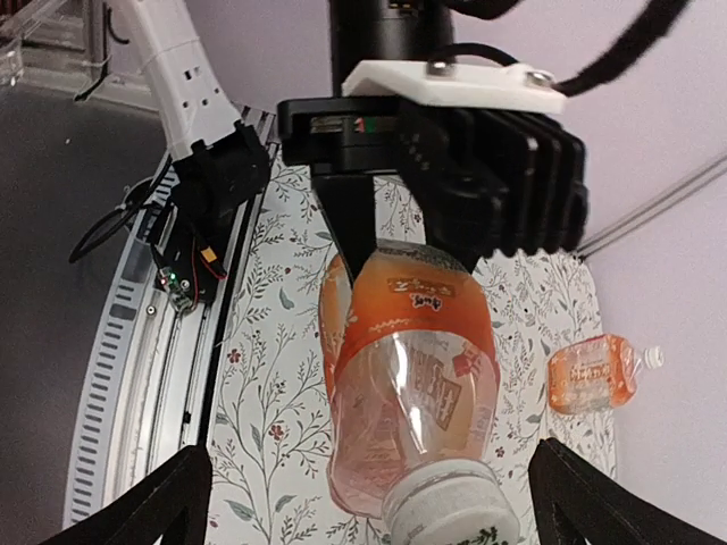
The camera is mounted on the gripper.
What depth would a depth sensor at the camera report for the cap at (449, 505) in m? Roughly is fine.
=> 0.07
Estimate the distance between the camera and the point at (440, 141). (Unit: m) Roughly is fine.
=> 0.07
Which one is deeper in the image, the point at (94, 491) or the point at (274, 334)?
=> point at (274, 334)
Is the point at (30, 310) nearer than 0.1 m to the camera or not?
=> No
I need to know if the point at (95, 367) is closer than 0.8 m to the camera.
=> Yes
